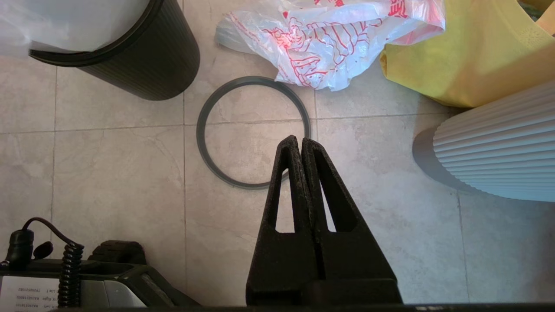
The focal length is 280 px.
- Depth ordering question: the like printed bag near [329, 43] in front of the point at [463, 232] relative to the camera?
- Yes.
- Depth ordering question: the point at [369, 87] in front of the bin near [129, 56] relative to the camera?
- No.
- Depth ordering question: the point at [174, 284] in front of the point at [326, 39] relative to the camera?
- No.
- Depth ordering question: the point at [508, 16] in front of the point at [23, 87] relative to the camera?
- Yes.
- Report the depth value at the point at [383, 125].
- About 615 mm.
